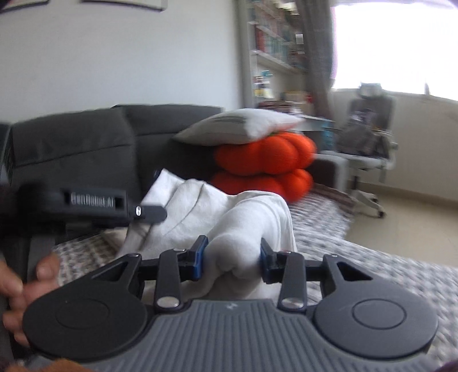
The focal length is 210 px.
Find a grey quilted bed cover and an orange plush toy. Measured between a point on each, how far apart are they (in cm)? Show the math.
Grey quilted bed cover: pixel (323, 216), depth ≈ 63.6 cm
Orange plush toy: pixel (272, 163), depth ≈ 63.9 cm
Difference across the image ≈ 23.7 cm
Depth difference = 63.9 − 63.6 = 0.3 cm
Total distance = √(difference across the image² + depth difference²) = √(23.7² + 0.3²) = 23.7 cm
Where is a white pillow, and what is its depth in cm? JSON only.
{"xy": [242, 126], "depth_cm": 60.6}
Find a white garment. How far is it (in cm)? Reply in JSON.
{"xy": [225, 253], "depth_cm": 10.7}
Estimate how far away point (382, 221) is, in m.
1.264
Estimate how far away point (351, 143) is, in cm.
136.5
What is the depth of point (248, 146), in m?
0.658
